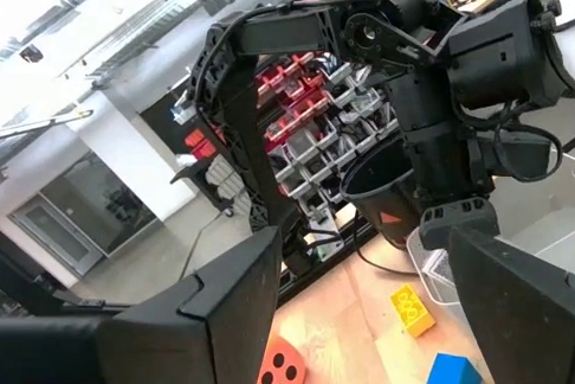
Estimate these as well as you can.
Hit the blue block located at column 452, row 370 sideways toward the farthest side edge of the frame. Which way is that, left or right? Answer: left
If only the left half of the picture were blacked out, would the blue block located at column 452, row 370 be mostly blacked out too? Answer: no
